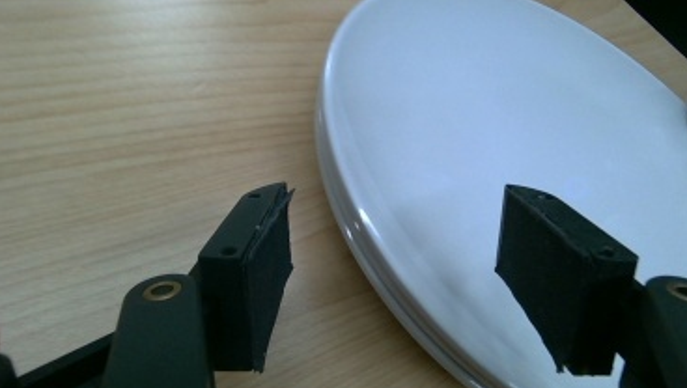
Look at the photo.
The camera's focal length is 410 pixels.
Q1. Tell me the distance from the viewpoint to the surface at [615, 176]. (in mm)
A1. 178 mm

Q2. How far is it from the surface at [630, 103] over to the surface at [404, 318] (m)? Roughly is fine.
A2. 0.18 m

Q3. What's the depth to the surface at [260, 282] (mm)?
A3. 74 mm

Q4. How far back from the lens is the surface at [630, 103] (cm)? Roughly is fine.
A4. 20 cm

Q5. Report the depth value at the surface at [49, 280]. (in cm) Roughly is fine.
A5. 10 cm

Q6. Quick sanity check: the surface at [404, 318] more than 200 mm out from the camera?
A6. no

